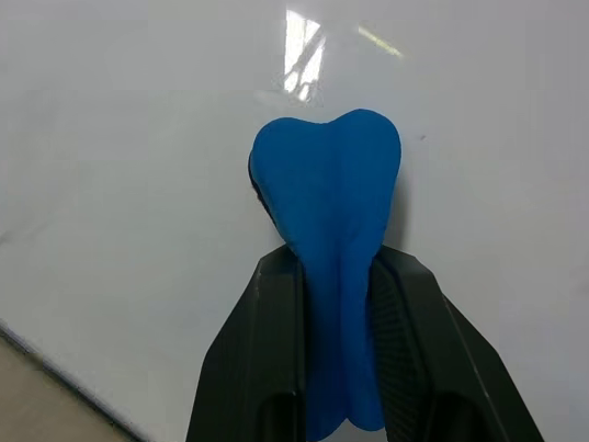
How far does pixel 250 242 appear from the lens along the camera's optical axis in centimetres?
11.8

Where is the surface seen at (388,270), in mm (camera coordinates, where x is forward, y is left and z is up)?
(82, -18, -9)

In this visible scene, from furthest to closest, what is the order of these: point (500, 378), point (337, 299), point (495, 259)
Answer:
1. point (495, 259)
2. point (337, 299)
3. point (500, 378)

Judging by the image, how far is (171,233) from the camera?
0.121 metres

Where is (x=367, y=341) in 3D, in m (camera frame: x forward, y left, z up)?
(0.086, -0.014, -0.024)

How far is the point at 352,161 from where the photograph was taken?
96 mm

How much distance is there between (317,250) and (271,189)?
0.055 feet

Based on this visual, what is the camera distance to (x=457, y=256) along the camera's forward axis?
0.113 metres

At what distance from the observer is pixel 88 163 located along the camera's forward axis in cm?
12.6

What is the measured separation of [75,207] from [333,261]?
82mm

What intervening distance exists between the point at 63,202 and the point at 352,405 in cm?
9.9

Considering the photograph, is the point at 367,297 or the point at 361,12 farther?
the point at 361,12

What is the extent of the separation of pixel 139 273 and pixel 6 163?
56 mm

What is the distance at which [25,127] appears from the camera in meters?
0.129

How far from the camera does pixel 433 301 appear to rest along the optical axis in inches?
2.89

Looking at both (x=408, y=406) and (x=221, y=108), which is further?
(x=221, y=108)

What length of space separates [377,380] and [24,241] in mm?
109

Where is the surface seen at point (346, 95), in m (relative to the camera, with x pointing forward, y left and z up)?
(0.122, -0.015, 0.035)

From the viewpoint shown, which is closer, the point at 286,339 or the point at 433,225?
the point at 286,339

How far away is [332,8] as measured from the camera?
0.124 meters

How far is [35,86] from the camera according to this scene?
0.129 meters

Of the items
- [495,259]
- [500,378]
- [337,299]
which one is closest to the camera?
[500,378]

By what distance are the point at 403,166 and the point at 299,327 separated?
0.214ft
